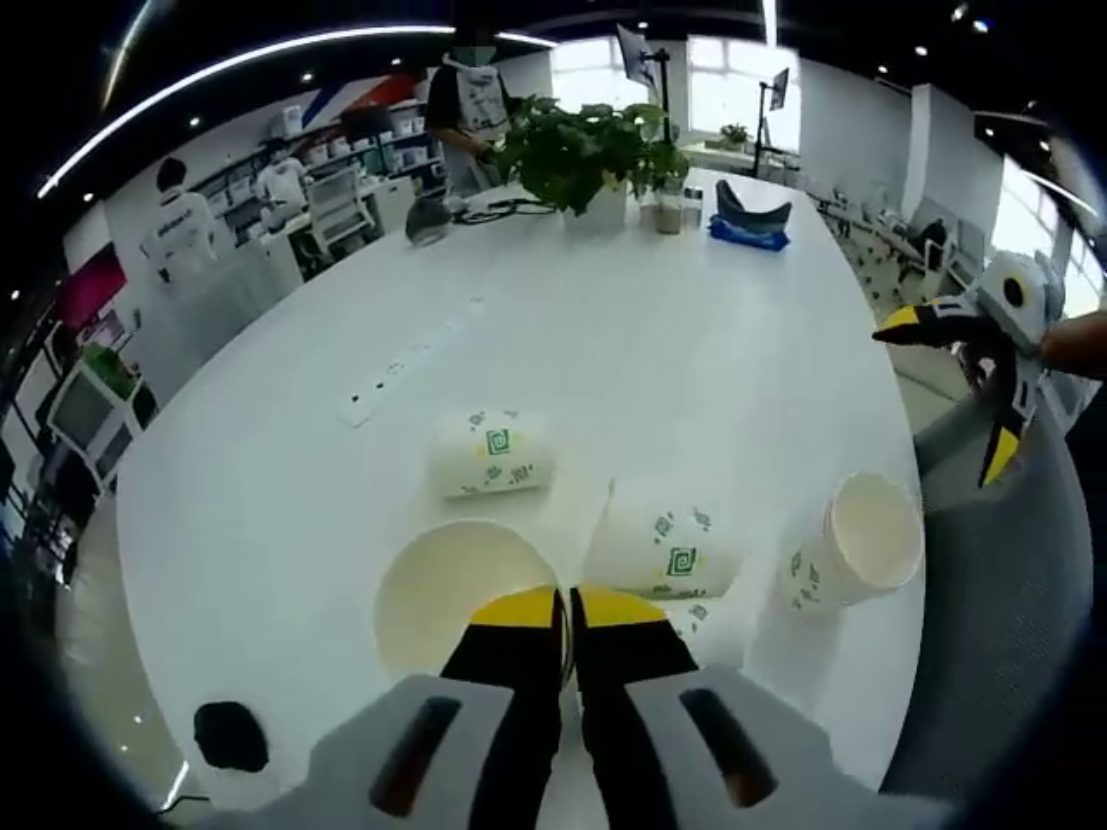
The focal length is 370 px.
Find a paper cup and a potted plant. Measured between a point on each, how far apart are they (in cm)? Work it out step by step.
Paper cup: pixel (486, 450), depth ≈ 23.8 cm
Potted plant: pixel (578, 159), depth ≈ 53.9 cm
Difference across the image ≈ 48.2 cm
Depth difference = 53.9 − 23.8 = 30.1 cm
Total distance = √(difference across the image² + depth difference²) = √(48.2² + 30.1²) = 56.8 cm
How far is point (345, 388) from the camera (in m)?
0.390
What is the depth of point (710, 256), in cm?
58.0
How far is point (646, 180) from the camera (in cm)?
62.7
